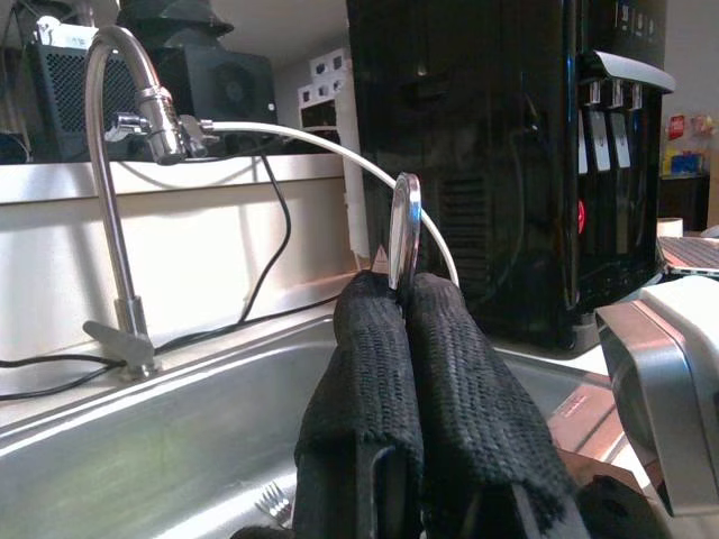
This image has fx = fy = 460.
please estimate depth for the point at 634,108
[inches]
20.5

Estimate how far from the lens the point at 171,209 is. [inches]
22.2

Need depth of the point at 165,496 from the camera. [inches]
18.6

The point at 236,368 nearer to the lens than the point at 370,179? (Y/N)
Y

